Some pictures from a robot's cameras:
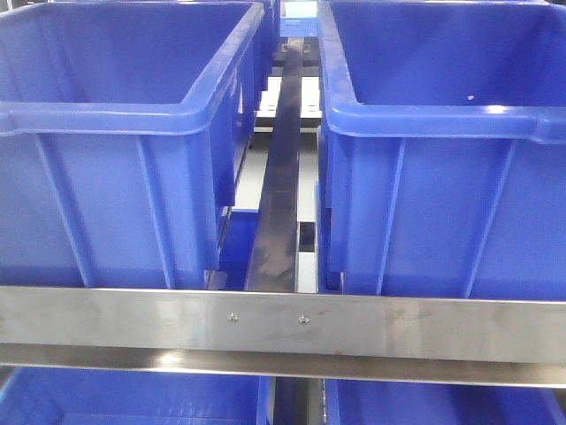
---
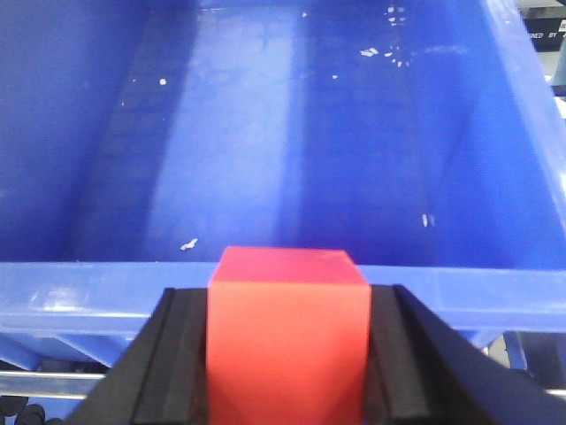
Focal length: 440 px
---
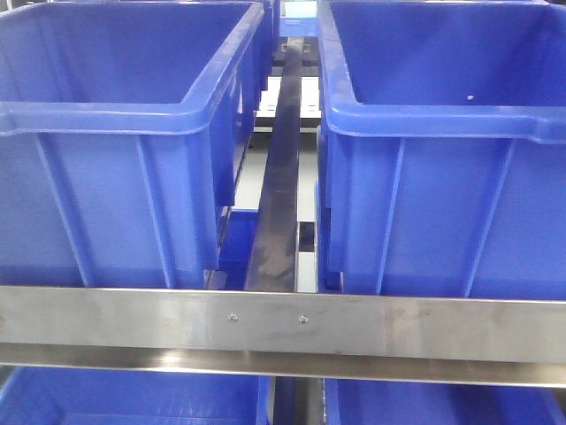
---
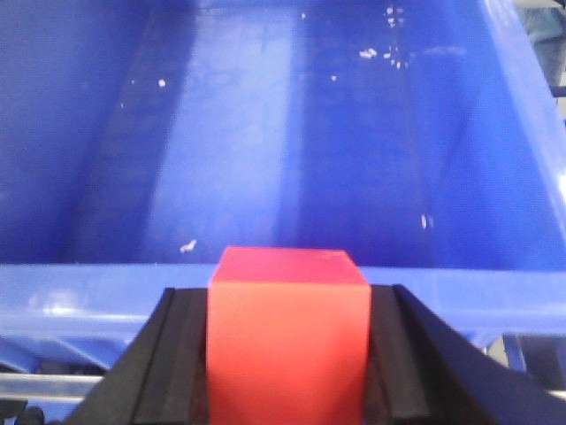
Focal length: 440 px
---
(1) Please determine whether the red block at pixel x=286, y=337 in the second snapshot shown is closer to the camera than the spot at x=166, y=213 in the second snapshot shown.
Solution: yes
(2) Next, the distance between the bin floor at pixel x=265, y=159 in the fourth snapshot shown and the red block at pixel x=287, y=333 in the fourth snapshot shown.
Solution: My estimate is 338 mm.
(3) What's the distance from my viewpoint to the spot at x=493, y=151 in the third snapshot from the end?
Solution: Somewhere near 240 mm.
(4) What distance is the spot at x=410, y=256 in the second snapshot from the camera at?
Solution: Roughly 352 mm.
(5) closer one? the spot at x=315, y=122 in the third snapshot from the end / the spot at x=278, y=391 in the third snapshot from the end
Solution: The spot at x=278, y=391 in the third snapshot from the end is nearer the lens.
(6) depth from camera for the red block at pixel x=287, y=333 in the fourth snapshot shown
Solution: Approximately 90 mm.
